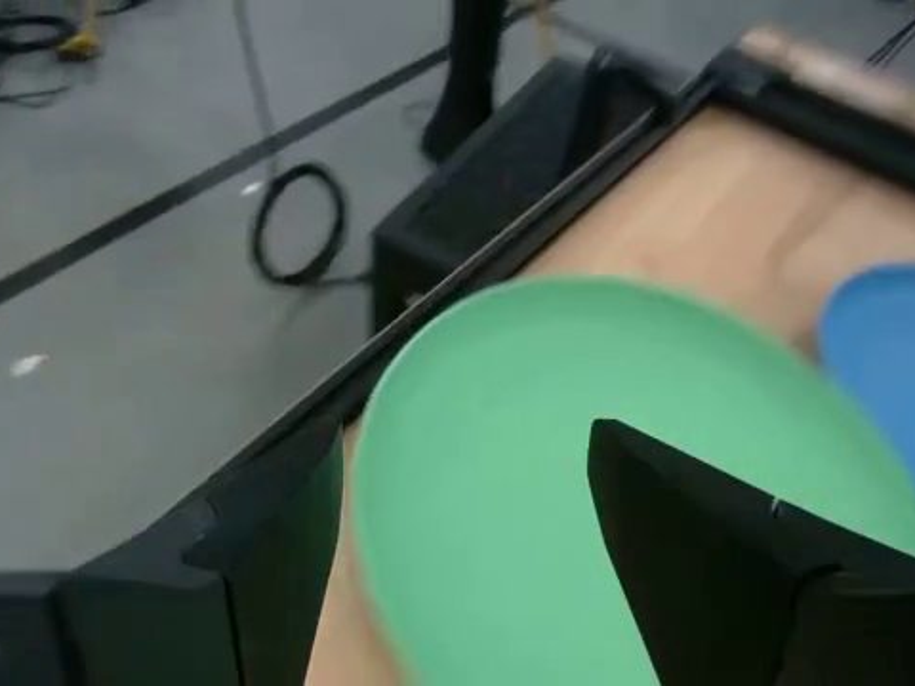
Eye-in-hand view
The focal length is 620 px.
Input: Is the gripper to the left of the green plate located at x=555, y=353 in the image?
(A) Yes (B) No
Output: A
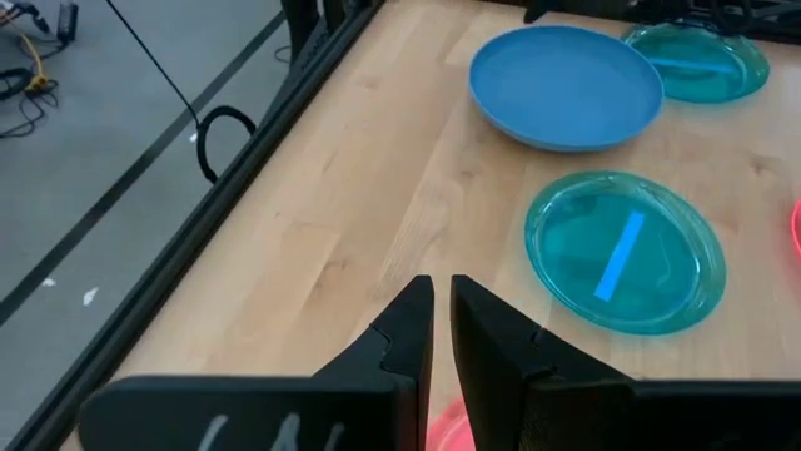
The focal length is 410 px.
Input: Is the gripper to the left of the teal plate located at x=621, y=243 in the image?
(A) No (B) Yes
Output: B
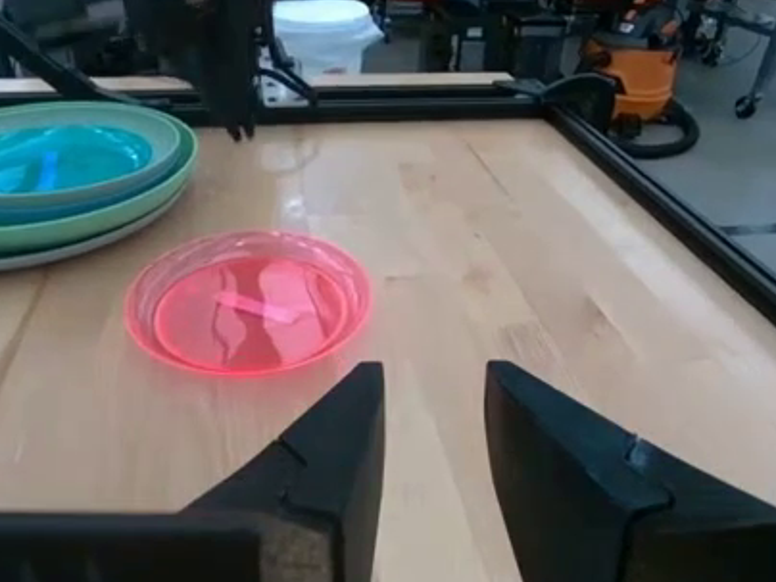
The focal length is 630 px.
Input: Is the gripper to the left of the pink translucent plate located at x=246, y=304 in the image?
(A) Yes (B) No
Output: B
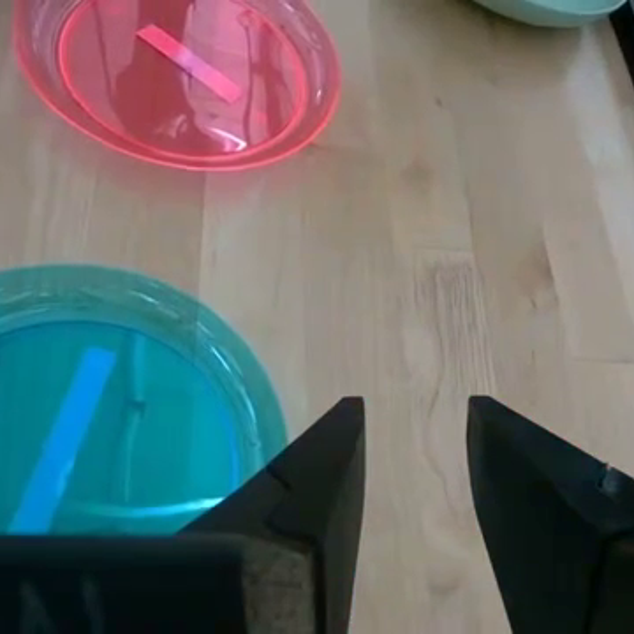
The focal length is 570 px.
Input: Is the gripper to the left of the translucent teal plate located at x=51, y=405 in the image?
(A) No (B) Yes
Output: A
